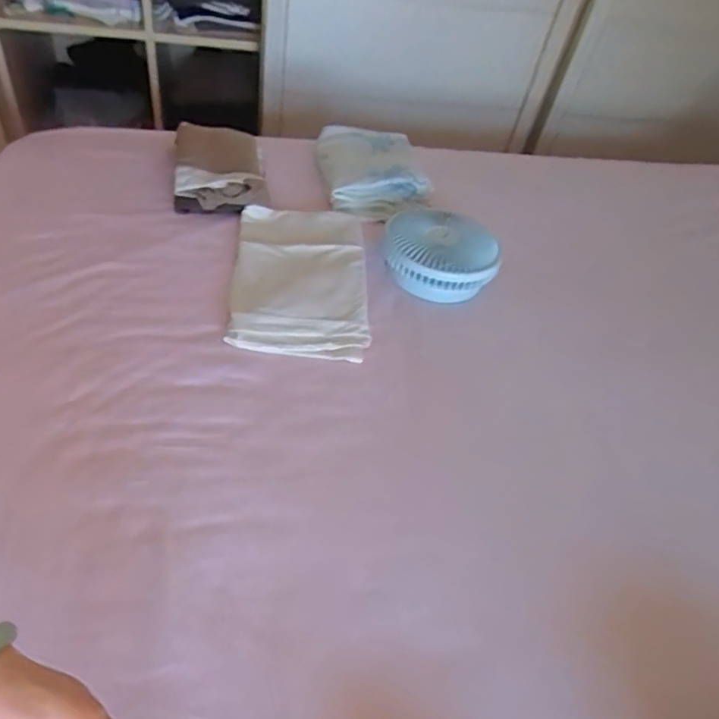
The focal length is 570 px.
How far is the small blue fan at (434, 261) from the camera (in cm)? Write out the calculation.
Opposite edges: (382, 254), (500, 254)
True size: about 18.8 cm
Size in the image = 500 - 382 = 118 px
Distance = focal length * true size / size in the image = 570 * 18.8 / 118 = 90.8 cm
